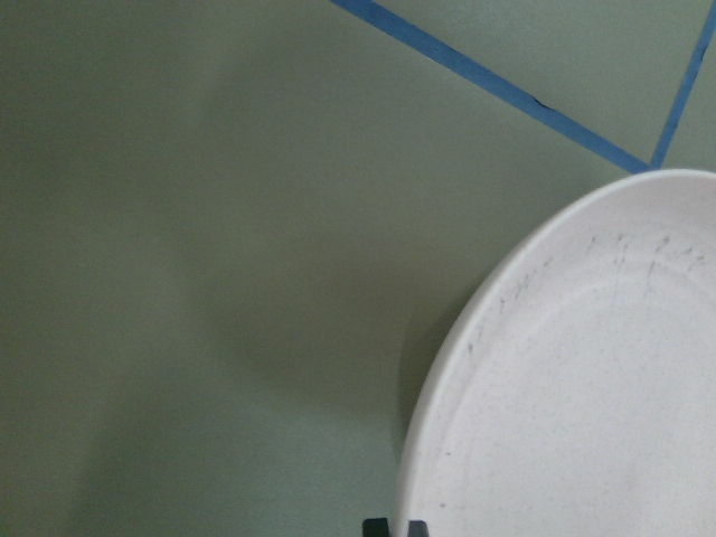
Query: What distance is the point at [534, 93] from the camera at? (Unit: cm)
Result: About 26.2 cm.
Query: what depth is the point at [358, 389] at
(Unit: cm)
Result: 25.7 cm.
Query: Measured from the camera, is the point at [160, 182] farther than the point at [699, 168]?
Result: nope
Query: Give me the range from the camera to the point at [36, 168]. (Unit: cm)
Result: The depth is 19.7 cm.
Query: How far away does the point at [650, 82] sit from the point where this was shot? (Unit: cm)
Result: Maybe 28.6 cm.
Query: Between the point at [699, 168] and the point at [358, 389], how far is it? (Unit: cm)
Result: 24.4 cm
